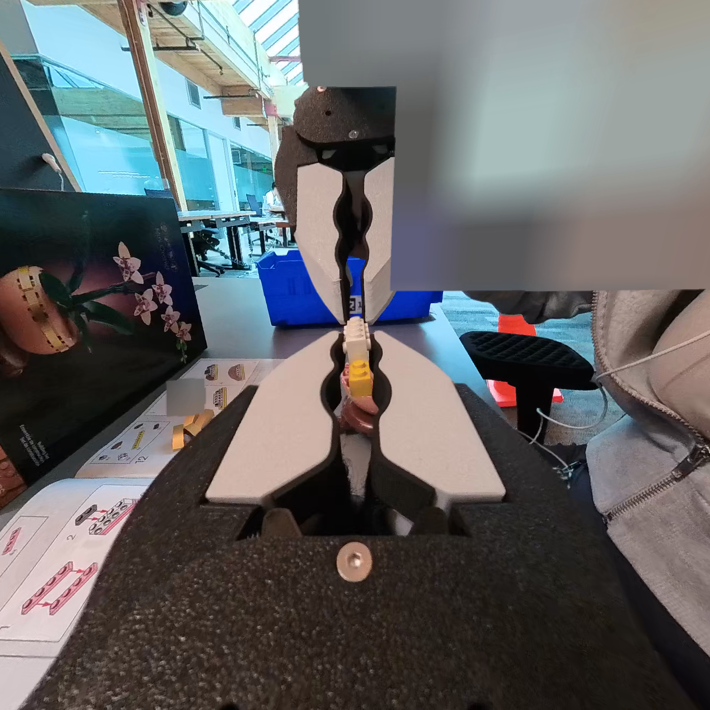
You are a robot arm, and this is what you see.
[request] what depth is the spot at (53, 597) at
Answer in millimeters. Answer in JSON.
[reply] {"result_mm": 150}
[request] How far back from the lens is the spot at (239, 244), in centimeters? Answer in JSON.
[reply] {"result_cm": 405.0}
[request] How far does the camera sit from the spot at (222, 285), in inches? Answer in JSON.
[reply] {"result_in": 30.4}
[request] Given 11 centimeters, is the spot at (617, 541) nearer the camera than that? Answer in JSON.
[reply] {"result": false}
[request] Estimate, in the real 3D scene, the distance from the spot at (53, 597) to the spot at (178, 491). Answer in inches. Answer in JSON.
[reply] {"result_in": 6.6}
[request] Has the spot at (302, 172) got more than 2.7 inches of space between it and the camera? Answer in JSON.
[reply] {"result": true}
